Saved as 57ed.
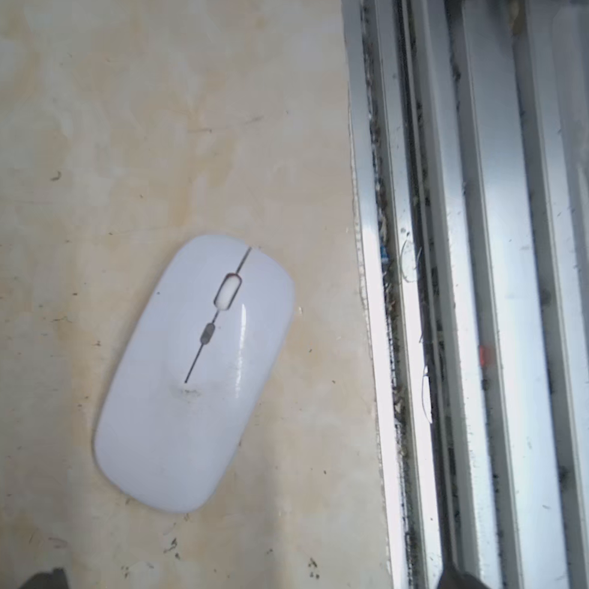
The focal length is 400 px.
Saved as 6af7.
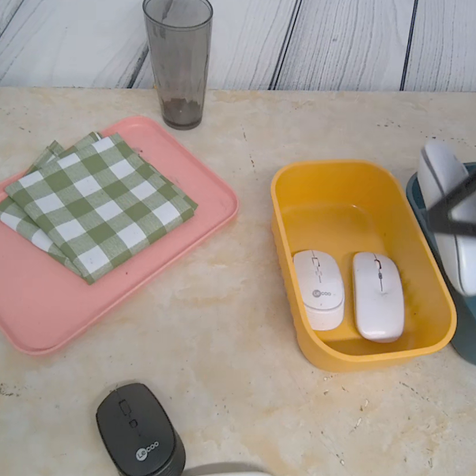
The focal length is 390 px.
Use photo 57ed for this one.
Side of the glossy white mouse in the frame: left.
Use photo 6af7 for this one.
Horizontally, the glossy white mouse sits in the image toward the right.
